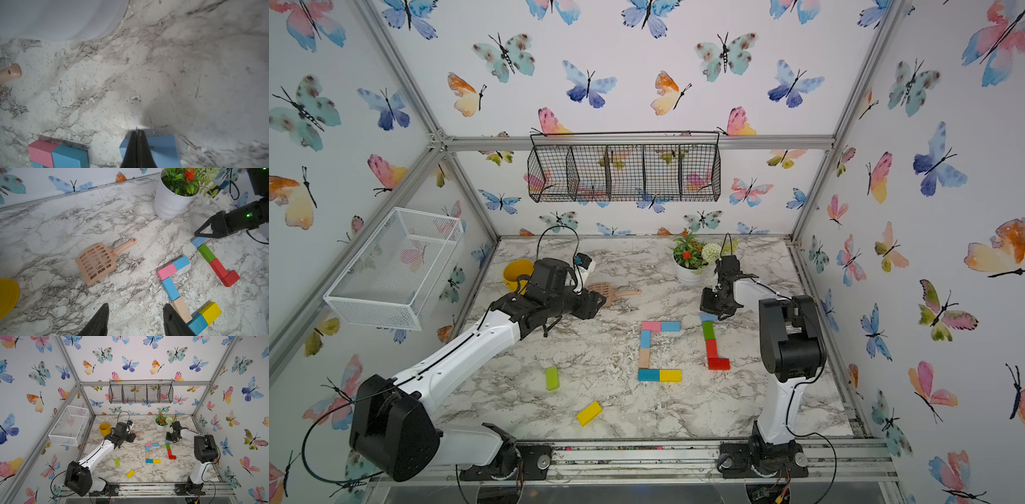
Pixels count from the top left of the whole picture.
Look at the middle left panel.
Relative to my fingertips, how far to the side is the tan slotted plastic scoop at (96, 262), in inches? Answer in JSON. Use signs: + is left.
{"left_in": 4.4}

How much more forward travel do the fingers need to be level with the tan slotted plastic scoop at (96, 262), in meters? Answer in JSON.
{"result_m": 0.162}

